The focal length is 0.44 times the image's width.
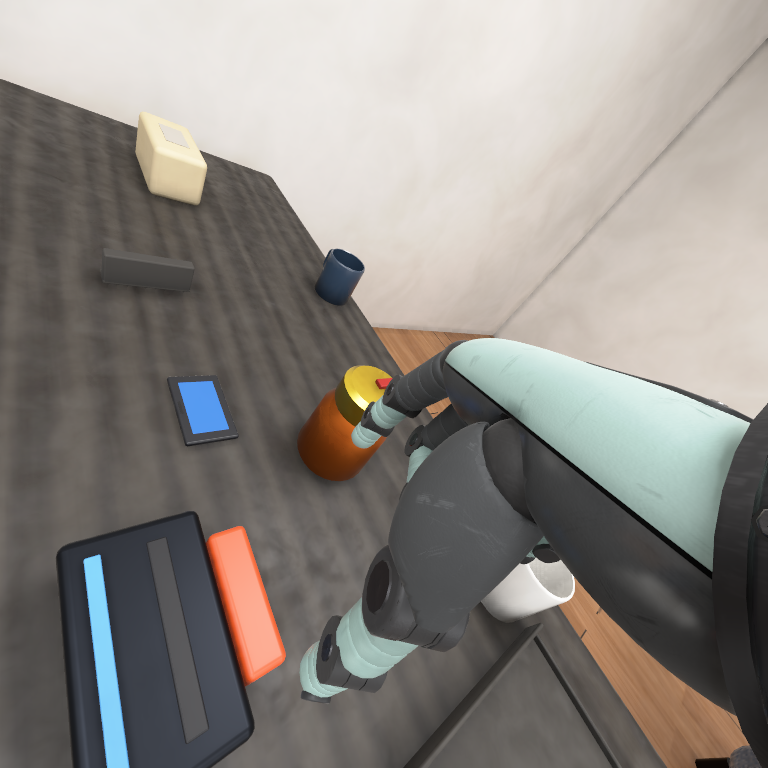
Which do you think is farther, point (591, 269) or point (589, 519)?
point (591, 269)

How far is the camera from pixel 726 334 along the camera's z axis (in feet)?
7.454

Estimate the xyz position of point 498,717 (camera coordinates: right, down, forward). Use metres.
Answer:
(0.130, 0.379, 0.412)

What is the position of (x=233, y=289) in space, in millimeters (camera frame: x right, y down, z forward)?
(-288, -181, 693)

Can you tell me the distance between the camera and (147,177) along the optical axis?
29.76 inches

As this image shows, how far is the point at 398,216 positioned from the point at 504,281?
1.304 m

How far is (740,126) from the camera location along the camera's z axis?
85.68 inches

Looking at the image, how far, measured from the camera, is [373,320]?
7.678 feet

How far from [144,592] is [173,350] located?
349mm

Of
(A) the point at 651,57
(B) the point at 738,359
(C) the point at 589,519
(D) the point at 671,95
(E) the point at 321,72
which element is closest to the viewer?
(C) the point at 589,519

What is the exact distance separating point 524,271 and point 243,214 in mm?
2413

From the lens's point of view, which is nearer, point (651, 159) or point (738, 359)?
point (738, 359)

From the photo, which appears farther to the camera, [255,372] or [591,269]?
[591,269]

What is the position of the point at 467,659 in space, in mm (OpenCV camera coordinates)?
(103, 340, 446)

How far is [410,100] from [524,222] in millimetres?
1233

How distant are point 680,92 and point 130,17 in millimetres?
2723

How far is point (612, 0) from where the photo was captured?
4.779 ft

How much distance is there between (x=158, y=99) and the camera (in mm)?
1031

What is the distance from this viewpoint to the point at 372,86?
1274mm

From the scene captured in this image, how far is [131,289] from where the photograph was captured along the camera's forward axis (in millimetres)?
565

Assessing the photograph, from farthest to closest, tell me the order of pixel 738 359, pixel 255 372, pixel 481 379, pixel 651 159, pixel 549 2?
1. pixel 651 159
2. pixel 738 359
3. pixel 549 2
4. pixel 255 372
5. pixel 481 379

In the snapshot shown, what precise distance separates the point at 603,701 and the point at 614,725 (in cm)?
2.5

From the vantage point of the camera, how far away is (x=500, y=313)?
3.161 m
